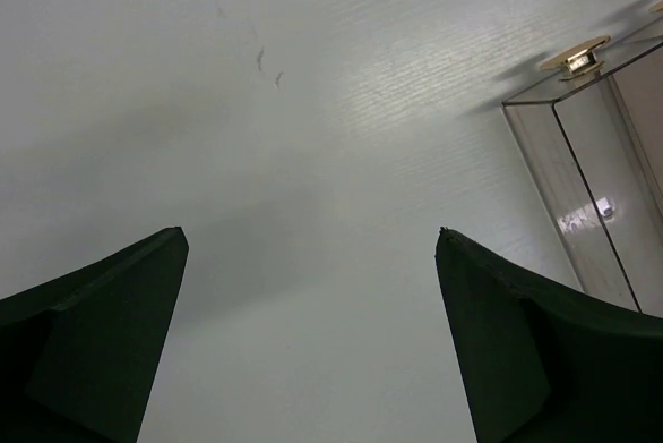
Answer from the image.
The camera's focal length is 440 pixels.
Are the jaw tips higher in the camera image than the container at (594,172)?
No.
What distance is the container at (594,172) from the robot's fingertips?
0.261 m.
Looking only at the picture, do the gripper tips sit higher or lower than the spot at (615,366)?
Higher.
